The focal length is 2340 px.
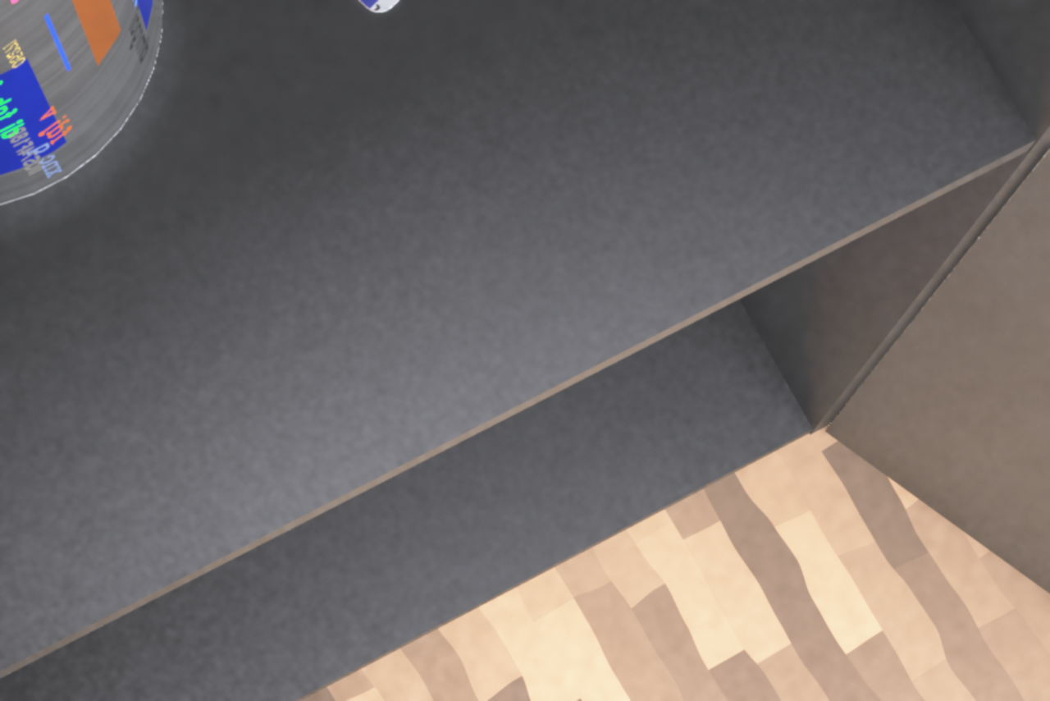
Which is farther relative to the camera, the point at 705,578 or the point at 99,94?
the point at 705,578

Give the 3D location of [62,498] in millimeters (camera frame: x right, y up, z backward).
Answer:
(-80, -26, -407)

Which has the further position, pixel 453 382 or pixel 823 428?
pixel 823 428

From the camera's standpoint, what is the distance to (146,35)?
0.409 meters

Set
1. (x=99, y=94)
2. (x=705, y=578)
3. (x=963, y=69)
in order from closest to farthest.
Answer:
(x=99, y=94) → (x=963, y=69) → (x=705, y=578)

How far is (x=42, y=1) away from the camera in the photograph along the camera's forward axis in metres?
0.351

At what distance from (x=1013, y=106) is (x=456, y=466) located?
0.279 m

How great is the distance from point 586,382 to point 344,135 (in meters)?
0.267

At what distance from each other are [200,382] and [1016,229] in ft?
0.564

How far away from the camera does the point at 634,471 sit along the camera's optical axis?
67.7 centimetres

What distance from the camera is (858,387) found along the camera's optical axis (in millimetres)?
639

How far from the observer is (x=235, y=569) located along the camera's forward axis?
2.184 feet

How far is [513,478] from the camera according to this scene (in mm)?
675

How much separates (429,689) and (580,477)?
0.244 feet

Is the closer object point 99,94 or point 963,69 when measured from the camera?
point 99,94

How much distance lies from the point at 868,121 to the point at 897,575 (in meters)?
0.276

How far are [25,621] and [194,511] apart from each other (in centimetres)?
3.4

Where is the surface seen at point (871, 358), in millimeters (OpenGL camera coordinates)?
(88, -2, -596)

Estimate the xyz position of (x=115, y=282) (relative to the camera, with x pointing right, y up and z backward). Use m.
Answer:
(-0.073, 0.012, -0.416)

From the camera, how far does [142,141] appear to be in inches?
16.65

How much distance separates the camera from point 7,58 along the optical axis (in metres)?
0.359

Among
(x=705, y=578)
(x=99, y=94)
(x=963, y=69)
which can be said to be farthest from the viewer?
(x=705, y=578)

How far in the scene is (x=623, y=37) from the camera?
0.431 m
